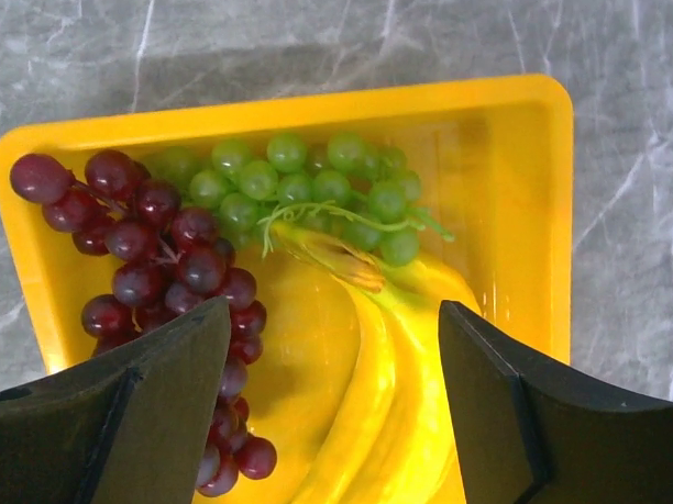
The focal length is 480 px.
distance from camera to the spot at (528, 183) ... 9 inches
the spot at (528, 183)–the spot at (584, 455) distance ... 8 inches
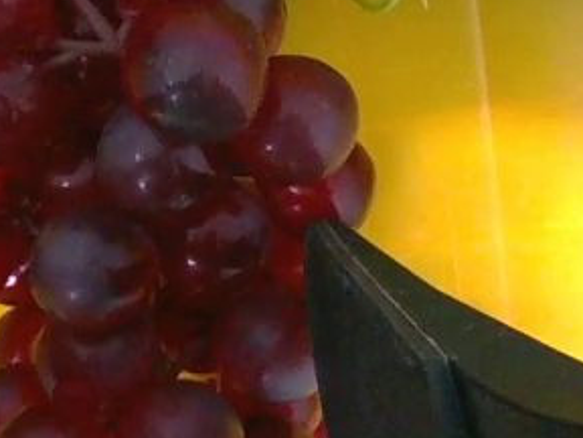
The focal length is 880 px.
distance from camera to the spot at (23, 295) ... 6 inches
the spot at (23, 295)–the spot at (444, 159) distance ... 4 inches
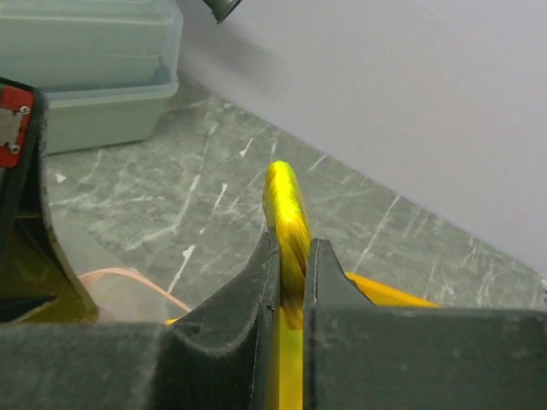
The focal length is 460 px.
distance from camera to the spot at (273, 210) ... 6 inches
the spot at (273, 210)–the spot at (461, 244) distance ... 29 inches
